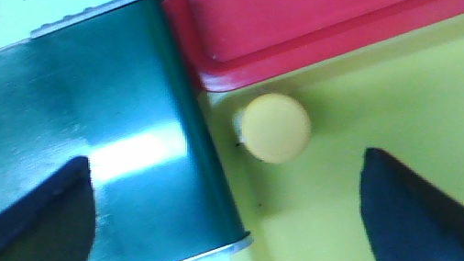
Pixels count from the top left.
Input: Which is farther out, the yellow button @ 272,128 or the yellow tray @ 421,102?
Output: the yellow tray
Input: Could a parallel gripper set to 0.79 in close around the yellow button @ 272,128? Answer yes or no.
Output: no
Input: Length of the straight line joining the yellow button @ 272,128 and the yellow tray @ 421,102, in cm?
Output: 12.8 cm
